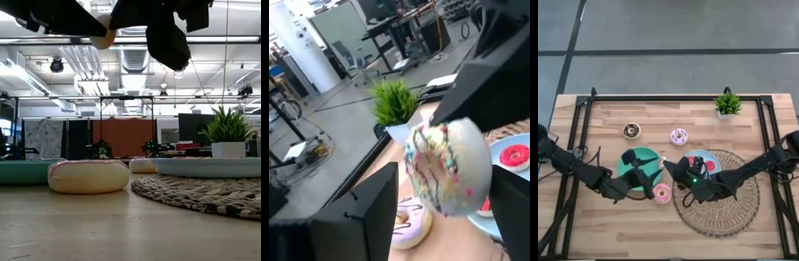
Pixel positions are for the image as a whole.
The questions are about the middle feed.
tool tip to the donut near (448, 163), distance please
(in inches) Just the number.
0.6

